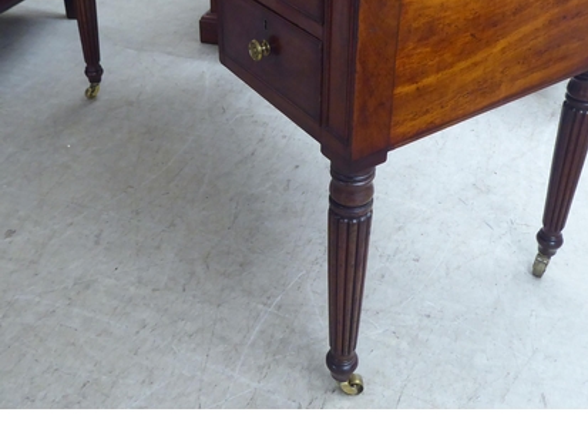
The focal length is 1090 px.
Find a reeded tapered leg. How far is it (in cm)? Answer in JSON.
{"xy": [346, 268], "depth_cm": 225.2}
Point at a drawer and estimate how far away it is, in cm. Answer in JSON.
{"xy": [281, 57], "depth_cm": 219.0}
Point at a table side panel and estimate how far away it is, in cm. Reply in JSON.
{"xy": [506, 10], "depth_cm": 216.1}
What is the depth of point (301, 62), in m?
2.130
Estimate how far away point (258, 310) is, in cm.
263.4
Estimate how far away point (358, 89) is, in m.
1.999
